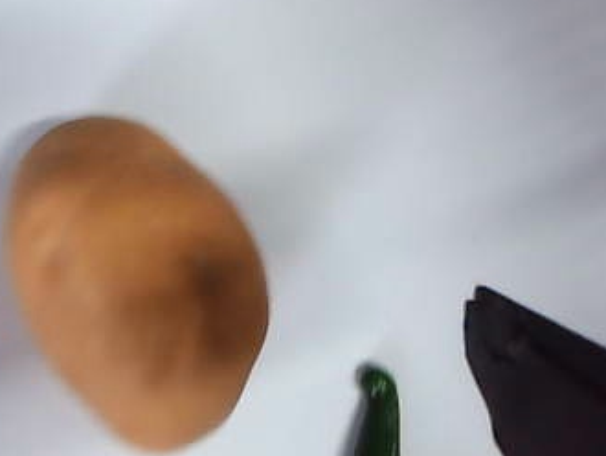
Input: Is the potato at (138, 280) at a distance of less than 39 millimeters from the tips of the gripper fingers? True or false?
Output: false
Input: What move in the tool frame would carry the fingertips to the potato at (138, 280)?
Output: 13 millimeters to the left, 29 millimeters down and 64 millimeters forward
